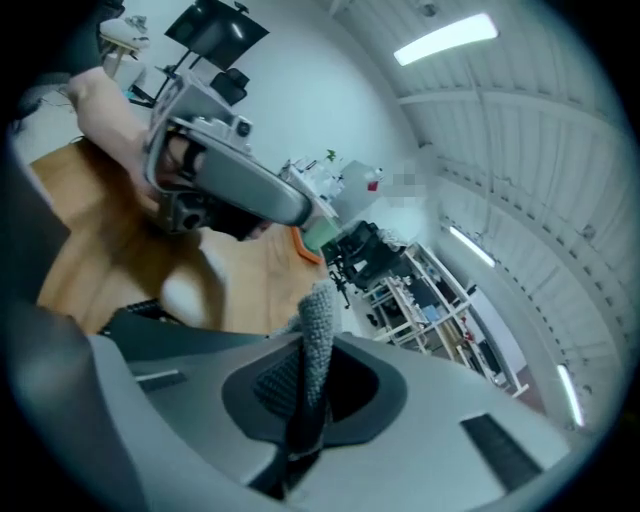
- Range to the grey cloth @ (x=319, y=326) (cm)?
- Close to 8.4 cm.
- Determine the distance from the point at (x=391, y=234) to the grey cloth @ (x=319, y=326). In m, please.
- Roughly 1.517 m in a straight line.
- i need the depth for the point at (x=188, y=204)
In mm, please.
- The camera is 102 mm from the point at (x=188, y=204).
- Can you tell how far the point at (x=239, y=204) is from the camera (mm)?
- 80 mm or so.
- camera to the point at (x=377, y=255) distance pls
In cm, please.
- Depth: 145.3 cm.
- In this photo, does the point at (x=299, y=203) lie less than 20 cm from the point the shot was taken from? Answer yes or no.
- yes
